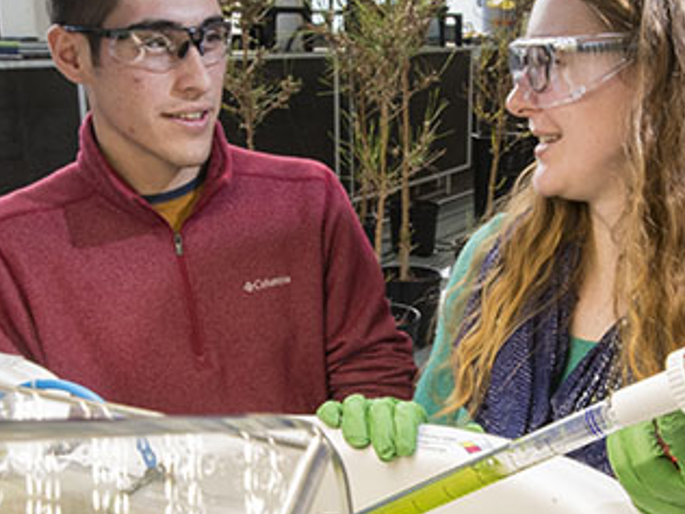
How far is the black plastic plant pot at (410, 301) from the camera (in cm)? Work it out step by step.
Endpoints: (416, 263), (415, 347)
True size ≈ 29.2 cm
Size in pixels = √((416 - 415)² + (347 - 263)²) = 84 px
Focal length ≈ 980 px
Distance from the camera = focal length · true size / size in pixels = 980 · 29.2 / 84 = 340.7 cm
